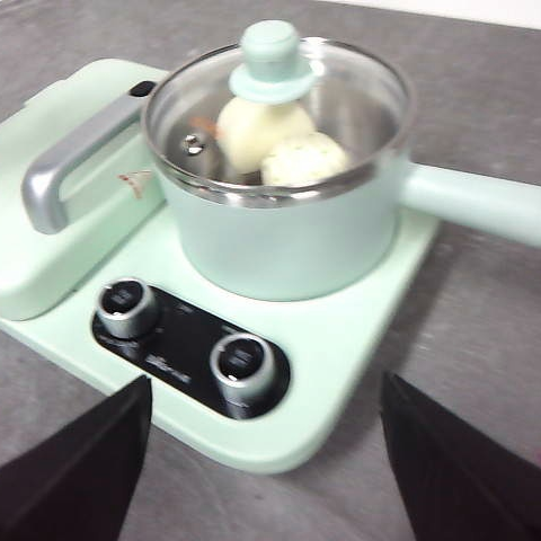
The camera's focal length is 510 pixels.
[request] In this wrist-cam shot, is the small mint-green cylindrical steamer pot at 283,242 on the left or the right side of the fingers?
[reply] right
[request] Please report the left/right offset of the green knob at 269,55 from the gripper. (in mm) A rough figure will do. Say it as you would aloud.
[reply] right three millimetres
[request] Where is the green knob at 269,55 vertically relative to where my hand is pointing, in the wrist camera image in mm? A rough figure will do. Say it as you would aloud.
[reply] up eighty millimetres
